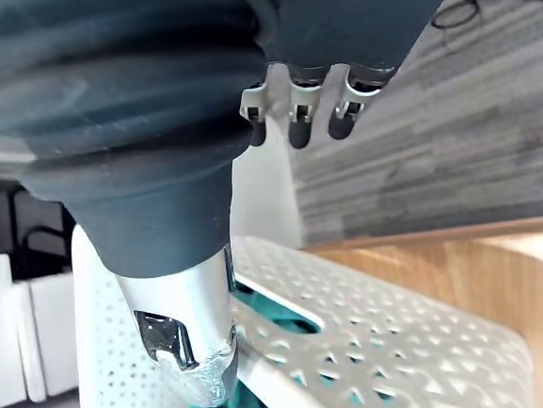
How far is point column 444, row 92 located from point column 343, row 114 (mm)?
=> Roughly 533 millimeters in a straight line.
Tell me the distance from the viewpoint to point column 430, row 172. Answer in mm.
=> 589 millimeters, roughly.
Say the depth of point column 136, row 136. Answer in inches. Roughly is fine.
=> About 2 inches from the camera.
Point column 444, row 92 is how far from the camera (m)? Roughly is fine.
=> Depth: 0.58 meters.
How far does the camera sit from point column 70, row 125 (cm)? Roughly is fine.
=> That's 4 centimeters.
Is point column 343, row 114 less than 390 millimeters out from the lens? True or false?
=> true
